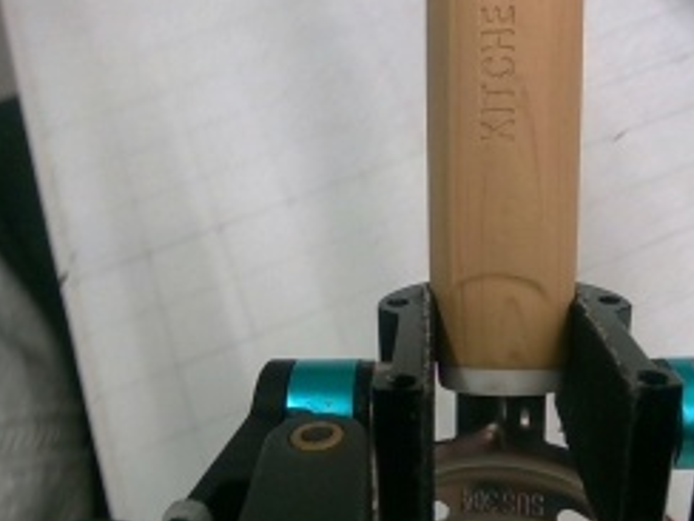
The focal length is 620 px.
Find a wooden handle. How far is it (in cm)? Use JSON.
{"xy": [504, 15], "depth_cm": 9.1}
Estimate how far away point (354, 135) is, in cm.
20.6
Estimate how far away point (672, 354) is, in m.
0.177
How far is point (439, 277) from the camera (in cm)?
10.0
